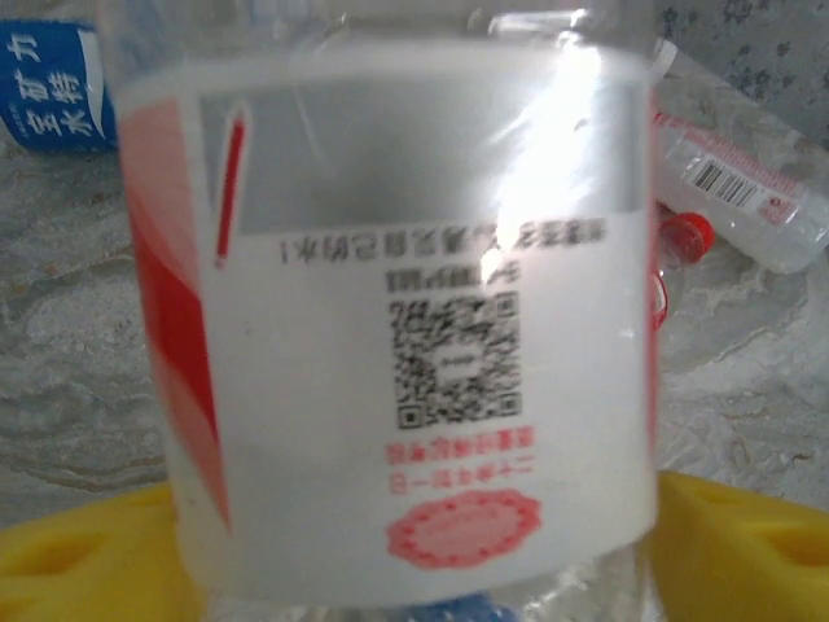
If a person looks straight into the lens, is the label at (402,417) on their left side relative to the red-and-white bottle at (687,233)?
No.
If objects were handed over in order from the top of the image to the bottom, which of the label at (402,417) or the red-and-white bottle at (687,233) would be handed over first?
The red-and-white bottle.
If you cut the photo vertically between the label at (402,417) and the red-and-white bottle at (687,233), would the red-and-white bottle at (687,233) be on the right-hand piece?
Yes.
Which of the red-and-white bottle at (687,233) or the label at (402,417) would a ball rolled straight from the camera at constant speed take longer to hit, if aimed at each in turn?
The red-and-white bottle.
